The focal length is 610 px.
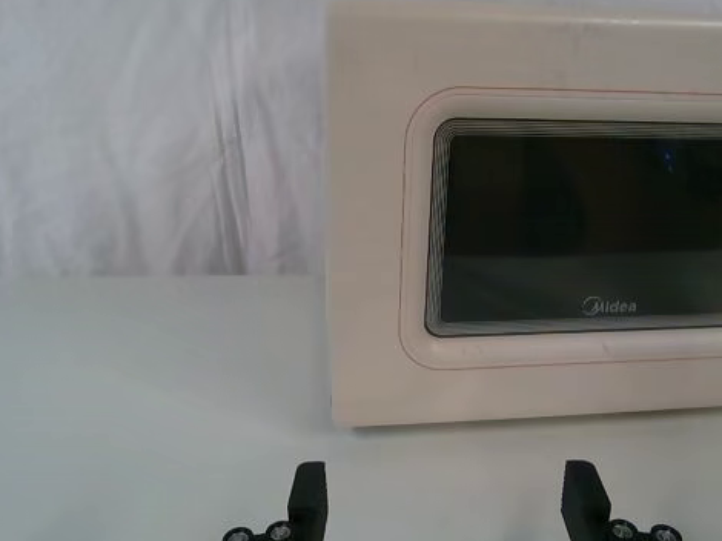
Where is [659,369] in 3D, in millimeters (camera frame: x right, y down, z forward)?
(190, 63, 372)

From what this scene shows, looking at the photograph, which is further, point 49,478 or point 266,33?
point 266,33

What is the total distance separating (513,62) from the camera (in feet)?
0.957

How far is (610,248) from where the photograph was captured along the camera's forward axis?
0.346 meters

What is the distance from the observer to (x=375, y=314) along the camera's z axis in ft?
1.116

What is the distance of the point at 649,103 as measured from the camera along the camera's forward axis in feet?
1.004

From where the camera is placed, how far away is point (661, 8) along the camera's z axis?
2.060 ft

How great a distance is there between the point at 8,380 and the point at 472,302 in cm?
34.6

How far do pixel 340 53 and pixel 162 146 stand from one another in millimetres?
433

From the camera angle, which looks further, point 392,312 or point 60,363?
point 60,363

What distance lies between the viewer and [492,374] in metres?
0.363

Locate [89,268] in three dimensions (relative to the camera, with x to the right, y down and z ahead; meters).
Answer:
(-0.302, -0.002, 0.704)

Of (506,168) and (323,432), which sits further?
(323,432)

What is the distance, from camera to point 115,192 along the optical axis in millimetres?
679

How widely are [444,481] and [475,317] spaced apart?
9.7cm

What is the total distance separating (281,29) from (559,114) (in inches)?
16.11

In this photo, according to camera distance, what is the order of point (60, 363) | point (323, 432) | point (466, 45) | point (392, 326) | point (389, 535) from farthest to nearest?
point (60, 363)
point (323, 432)
point (392, 326)
point (389, 535)
point (466, 45)

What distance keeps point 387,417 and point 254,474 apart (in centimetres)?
8.5

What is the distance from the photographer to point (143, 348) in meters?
0.505

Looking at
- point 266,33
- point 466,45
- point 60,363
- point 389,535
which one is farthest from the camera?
point 266,33

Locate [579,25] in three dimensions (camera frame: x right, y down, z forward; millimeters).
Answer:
(106, -119, 288)

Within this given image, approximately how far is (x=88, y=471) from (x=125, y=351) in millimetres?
143

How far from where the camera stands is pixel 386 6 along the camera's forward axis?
278 mm
